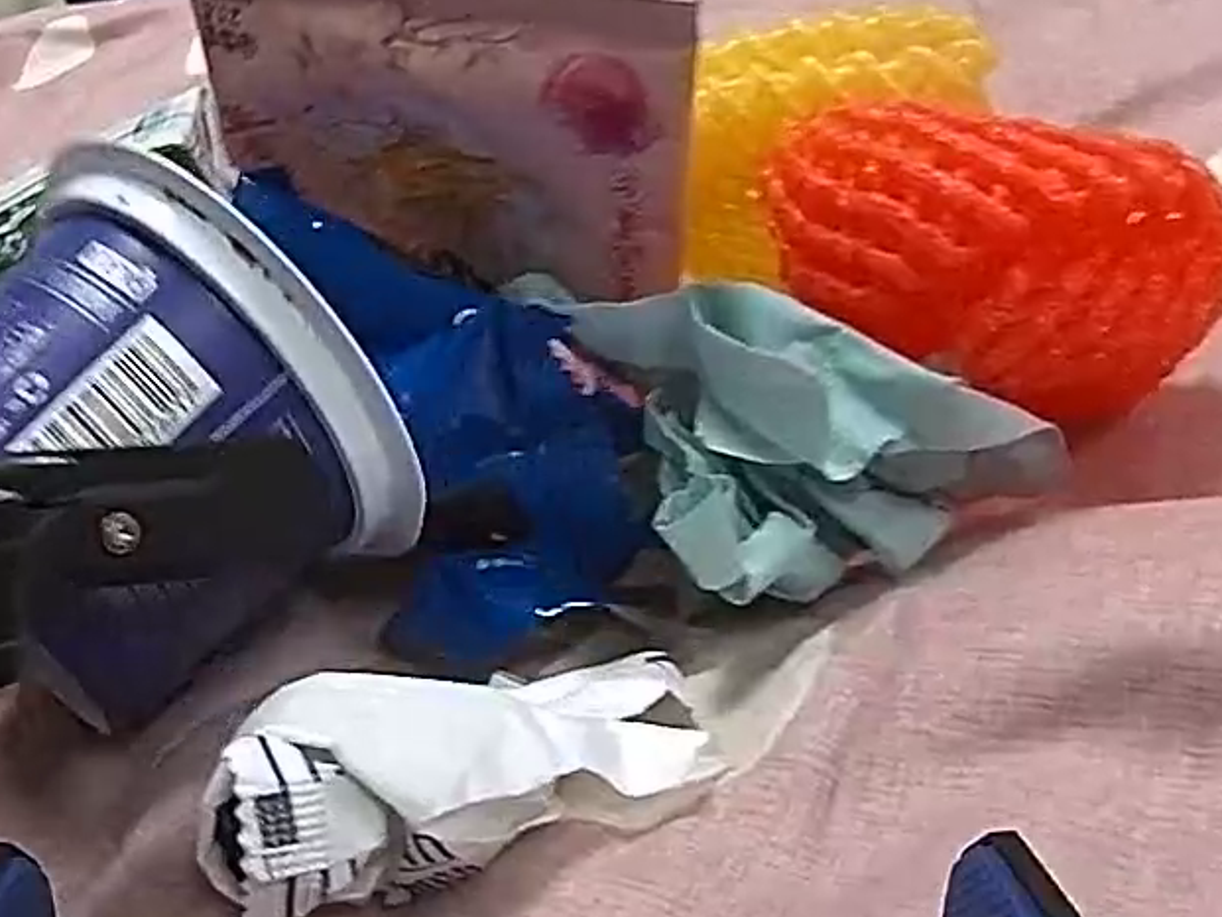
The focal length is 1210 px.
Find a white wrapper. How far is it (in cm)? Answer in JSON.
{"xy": [361, 782], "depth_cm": 13.7}
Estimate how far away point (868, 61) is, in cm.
20.5
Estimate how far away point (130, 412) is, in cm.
16.1
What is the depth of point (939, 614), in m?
0.17
